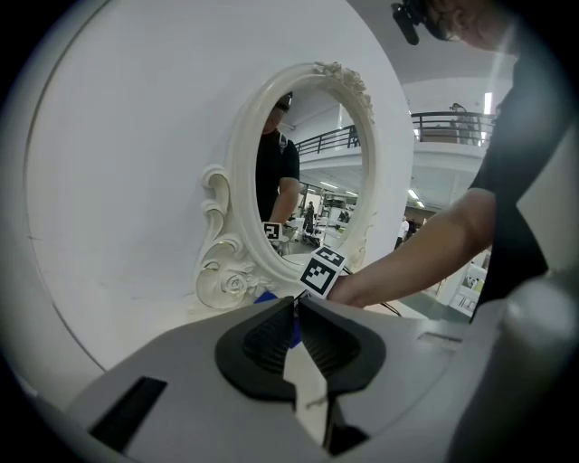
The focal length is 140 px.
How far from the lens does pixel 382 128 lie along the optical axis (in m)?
0.452

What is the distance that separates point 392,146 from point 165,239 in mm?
960

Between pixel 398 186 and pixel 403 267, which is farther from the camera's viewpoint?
pixel 398 186

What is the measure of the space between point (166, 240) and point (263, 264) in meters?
0.225

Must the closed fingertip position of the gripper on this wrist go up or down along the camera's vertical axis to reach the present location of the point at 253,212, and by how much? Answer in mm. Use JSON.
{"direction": "up", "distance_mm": 90}

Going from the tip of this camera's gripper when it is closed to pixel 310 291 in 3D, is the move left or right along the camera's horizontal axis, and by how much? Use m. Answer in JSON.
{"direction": "right", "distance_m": 0.027}

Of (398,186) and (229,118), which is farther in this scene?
(398,186)

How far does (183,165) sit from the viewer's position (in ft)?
0.692

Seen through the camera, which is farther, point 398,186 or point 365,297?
point 398,186

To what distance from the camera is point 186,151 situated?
206 mm

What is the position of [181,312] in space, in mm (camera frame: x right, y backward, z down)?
(-292, -268, 217)

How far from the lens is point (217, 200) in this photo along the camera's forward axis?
0.235 m

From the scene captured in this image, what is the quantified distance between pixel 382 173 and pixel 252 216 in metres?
0.590

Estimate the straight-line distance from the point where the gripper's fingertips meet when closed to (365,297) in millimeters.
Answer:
181

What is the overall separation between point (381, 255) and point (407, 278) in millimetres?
737

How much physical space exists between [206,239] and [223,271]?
80mm

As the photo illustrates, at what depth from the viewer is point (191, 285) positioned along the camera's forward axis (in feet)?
0.903

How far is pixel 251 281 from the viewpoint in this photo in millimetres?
321

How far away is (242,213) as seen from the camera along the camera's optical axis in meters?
0.254

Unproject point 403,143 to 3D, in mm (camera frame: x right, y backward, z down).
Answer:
(721, -654, -570)

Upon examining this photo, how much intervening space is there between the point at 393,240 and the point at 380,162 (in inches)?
27.63

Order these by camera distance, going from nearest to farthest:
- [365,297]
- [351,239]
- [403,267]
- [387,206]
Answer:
1. [403,267]
2. [365,297]
3. [351,239]
4. [387,206]

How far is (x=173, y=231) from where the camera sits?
9.14 inches

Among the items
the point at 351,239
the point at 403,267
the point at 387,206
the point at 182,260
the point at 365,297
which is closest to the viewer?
the point at 403,267

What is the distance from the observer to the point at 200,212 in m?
0.254

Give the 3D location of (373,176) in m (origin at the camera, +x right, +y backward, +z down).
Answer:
(0.328, -0.487, -0.219)

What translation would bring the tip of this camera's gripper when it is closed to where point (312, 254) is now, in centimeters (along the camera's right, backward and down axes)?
(3.0, -14.6, -0.7)
